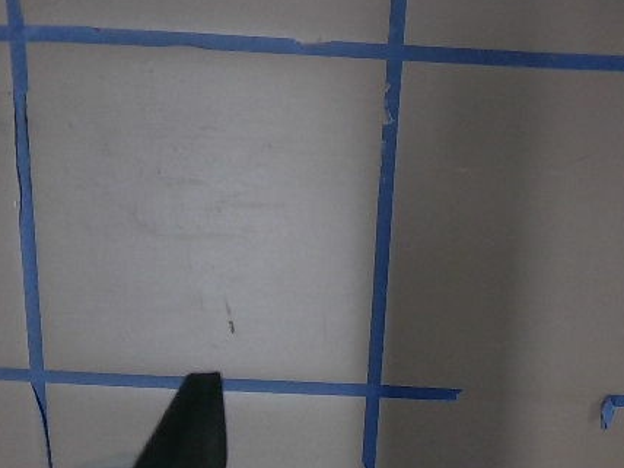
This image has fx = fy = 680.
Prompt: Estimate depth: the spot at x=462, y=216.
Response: 448 mm

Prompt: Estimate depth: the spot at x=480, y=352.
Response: 472 mm

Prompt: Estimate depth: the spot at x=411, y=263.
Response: 458 mm

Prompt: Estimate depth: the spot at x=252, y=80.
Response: 435 mm

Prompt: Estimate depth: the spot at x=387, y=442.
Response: 496 mm

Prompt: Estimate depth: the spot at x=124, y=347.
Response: 490 mm

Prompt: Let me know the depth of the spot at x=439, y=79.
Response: 426 mm

